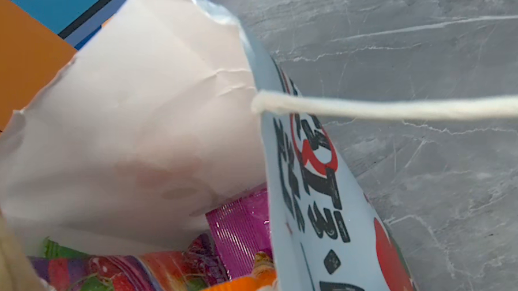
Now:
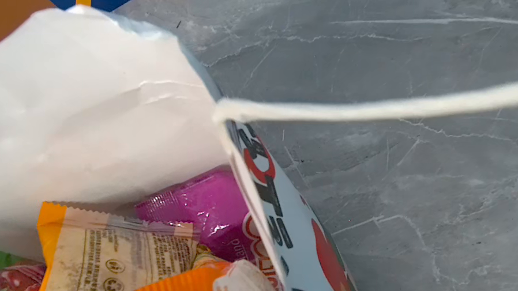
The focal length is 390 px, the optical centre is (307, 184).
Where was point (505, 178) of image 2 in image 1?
[512, 169]
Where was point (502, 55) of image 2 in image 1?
[499, 50]
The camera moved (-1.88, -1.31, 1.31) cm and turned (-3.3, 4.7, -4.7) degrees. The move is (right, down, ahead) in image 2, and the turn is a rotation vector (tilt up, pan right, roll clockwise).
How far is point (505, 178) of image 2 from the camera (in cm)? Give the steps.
In image 1: (512, 169)
Lens distortion: small
Corrected for the turn = (512, 169) rotated by (3.3, -4.7, 4.7) degrees = (475, 162)
Parallax in x = 475 - 505 = -30 px
Pixels from centre = 475 - 307 = 168 px
Depth = (focal length * move right - pixels from centre * move ahead) / parallax = (390 * (-1.88) - 168 * 1.31) / (-30) = (-733.2 - 220.08) / (-30) = -953.28 / (-30) = 31.8 cm
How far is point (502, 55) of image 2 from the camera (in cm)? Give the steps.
In image 1: (499, 50)
Lens distortion: small, but non-square pixels can throw off triangulation
Estimated depth ≈ 34.9 cm
